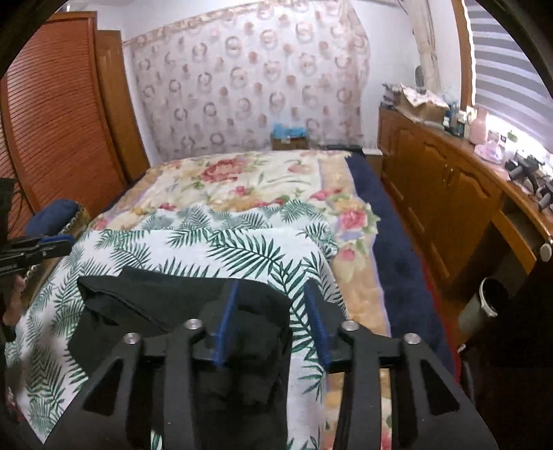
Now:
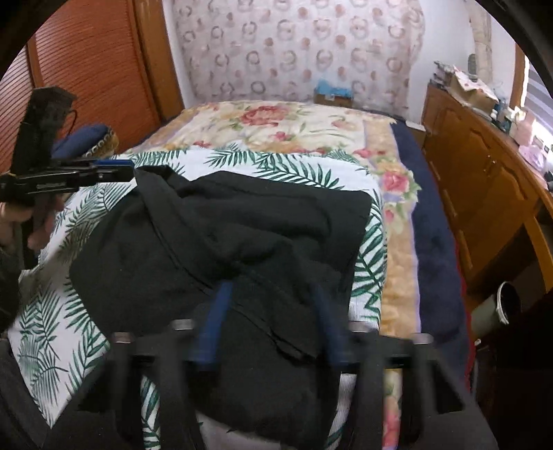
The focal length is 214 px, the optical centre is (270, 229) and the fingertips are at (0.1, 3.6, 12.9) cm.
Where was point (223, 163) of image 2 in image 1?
[181, 243]
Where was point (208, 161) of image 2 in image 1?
[169, 241]
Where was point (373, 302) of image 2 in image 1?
[311, 354]
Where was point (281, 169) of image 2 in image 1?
[230, 245]
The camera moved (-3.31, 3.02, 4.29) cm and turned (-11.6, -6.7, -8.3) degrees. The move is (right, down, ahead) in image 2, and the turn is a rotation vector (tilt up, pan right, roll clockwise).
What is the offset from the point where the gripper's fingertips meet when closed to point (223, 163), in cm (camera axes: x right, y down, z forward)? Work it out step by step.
Match in image 1: (181, 243)
Lens distortion: too large to triangulate
Estimated depth: about 27.5 cm
Right of the camera: about -6.5 cm
Down from the camera: about -8.9 cm
Offset = (right, down, depth) - fingertips = (-6.5, -8.9, 27.5) - (0.1, 3.6, 12.9) = (-6.6, -12.5, 14.6) cm
Between the fingers? no
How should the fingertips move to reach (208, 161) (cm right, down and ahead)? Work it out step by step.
Match in image 1: (169, 241)
Lens distortion: too large to triangulate
Estimated depth: about 28.4 cm
Right of the camera: about -8.9 cm
Down from the camera: about -9.7 cm
Offset = (right, down, depth) - fingertips = (-8.9, -9.7, 28.4) - (0.1, 3.6, 12.9) = (-9.0, -13.3, 15.5) cm
Between the fingers? no
